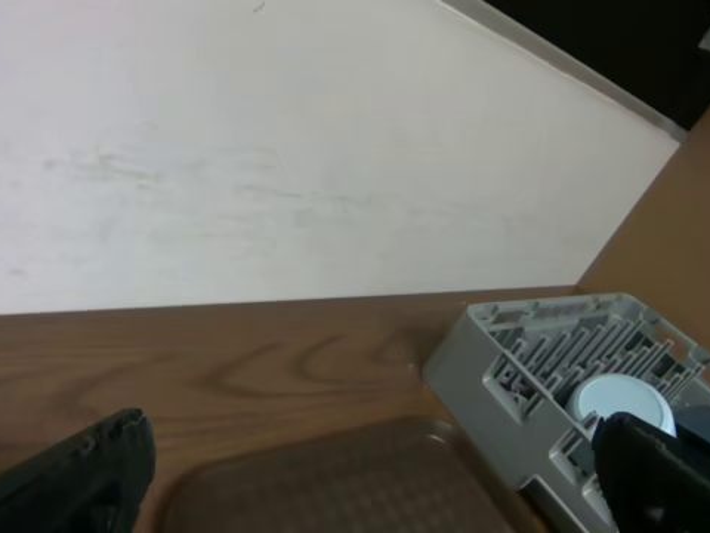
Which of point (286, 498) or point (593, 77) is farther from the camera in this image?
point (593, 77)

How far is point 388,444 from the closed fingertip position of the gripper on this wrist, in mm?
390

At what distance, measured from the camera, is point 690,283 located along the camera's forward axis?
2.939ft

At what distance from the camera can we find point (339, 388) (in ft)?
1.637

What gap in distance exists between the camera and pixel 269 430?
0.422 m

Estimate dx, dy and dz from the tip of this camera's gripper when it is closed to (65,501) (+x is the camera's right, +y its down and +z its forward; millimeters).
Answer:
(-46, 1, -23)

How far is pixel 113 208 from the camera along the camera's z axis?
42.0 cm

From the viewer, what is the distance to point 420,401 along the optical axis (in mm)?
533

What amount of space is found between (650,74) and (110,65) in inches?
33.43

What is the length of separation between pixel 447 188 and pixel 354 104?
204 mm

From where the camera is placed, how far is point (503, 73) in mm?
567

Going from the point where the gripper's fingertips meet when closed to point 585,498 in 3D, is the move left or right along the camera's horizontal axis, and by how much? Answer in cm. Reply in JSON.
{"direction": "right", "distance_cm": 20.1}

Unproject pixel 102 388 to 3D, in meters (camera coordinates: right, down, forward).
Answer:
(-0.203, 0.098, 0.394)

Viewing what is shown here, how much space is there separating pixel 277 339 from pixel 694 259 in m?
0.827

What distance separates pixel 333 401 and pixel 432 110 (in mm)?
336

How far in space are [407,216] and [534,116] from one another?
22.6 cm

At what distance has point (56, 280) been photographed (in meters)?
0.430

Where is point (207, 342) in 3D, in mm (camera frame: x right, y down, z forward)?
(-146, 76, 483)

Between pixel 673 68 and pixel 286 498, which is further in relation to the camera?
pixel 673 68

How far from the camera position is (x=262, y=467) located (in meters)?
0.386

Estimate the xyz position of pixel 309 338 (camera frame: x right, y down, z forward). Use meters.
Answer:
(-0.051, 0.082, 0.552)

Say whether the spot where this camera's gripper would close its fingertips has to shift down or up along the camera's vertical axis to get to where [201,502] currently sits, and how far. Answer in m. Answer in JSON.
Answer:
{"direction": "down", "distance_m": 0.134}

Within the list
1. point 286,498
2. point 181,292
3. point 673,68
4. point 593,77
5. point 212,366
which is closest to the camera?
point 286,498

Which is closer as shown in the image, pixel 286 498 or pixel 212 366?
pixel 286 498

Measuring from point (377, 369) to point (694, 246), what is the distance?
2.394 ft

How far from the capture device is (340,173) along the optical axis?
0.529 metres

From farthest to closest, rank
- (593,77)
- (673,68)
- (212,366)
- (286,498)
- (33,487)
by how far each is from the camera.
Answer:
(673,68)
(593,77)
(212,366)
(286,498)
(33,487)
